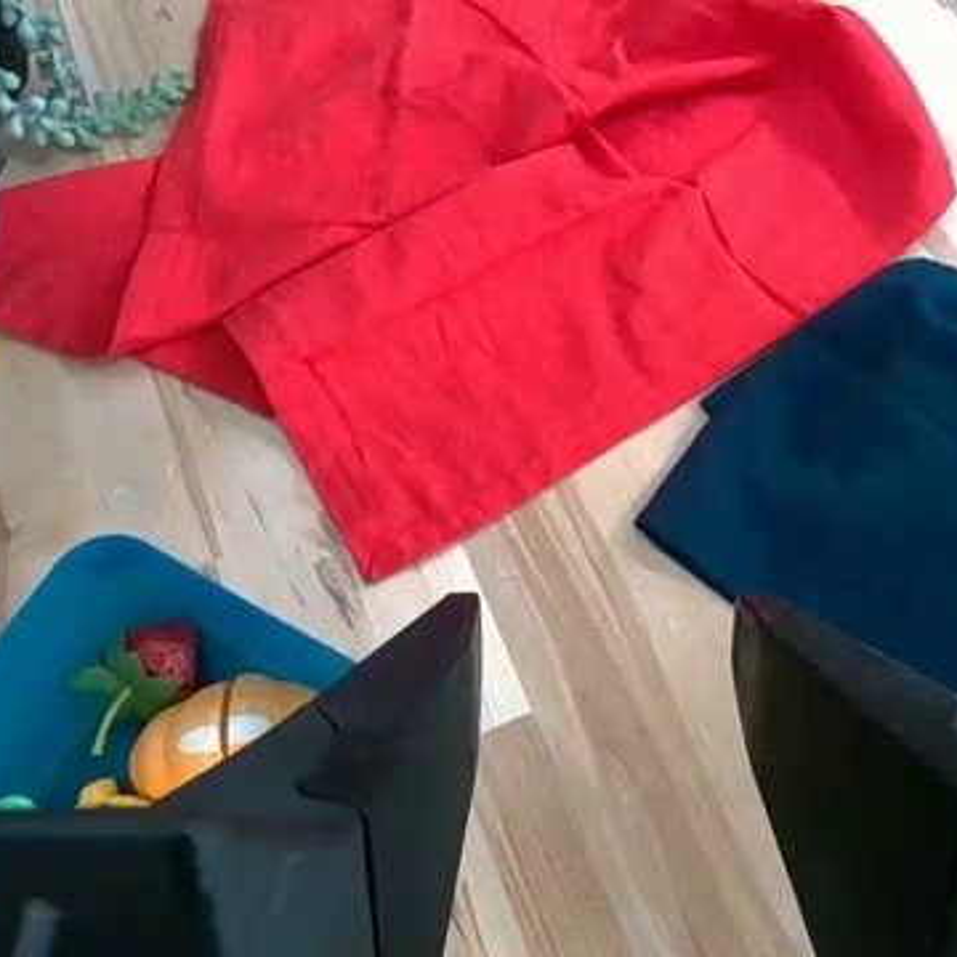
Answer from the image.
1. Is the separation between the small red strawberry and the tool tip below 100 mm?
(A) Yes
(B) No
B
